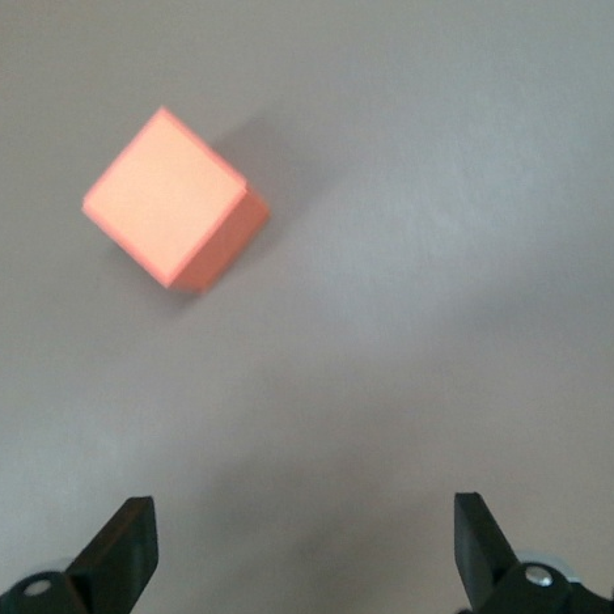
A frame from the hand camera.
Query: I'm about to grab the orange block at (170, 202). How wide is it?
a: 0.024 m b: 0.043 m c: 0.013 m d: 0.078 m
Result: d
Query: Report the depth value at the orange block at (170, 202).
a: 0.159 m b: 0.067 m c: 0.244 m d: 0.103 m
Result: c
